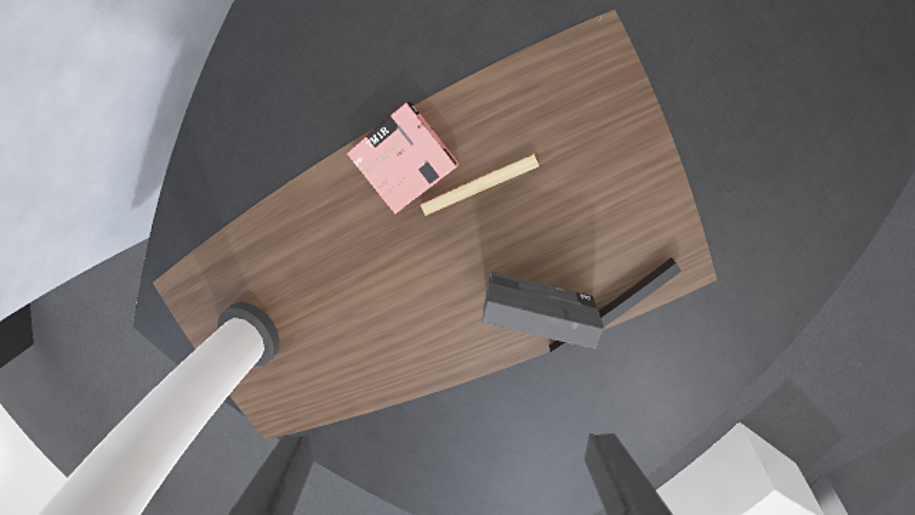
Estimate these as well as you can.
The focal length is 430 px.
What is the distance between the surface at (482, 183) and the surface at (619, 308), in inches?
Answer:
7.6
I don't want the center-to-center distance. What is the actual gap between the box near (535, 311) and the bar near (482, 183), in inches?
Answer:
3.2
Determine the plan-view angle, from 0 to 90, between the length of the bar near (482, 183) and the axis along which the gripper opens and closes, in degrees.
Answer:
26
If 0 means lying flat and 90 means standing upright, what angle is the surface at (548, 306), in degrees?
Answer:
90
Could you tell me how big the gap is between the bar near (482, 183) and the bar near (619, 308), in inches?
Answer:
6.5
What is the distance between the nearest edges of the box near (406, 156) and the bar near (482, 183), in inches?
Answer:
0.3
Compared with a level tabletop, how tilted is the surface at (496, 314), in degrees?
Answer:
0
